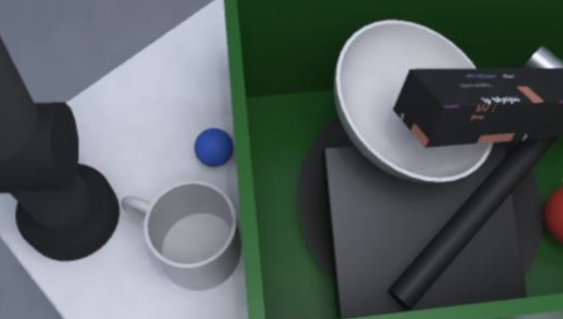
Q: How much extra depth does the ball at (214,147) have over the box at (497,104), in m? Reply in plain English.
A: The difference in camera distance, the ball at (214,147) minus the box at (497,104), is 0.156 meters.
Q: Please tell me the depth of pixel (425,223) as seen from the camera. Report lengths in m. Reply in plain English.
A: The photo places pixel (425,223) at a depth of 0.558 meters.
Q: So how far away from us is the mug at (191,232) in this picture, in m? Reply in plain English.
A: The mug at (191,232) lies at roughly 0.625 meters from the camera.
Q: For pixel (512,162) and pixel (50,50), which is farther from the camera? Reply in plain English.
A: Of pixel (512,162) and pixel (50,50), the one sitting further away is pixel (50,50).
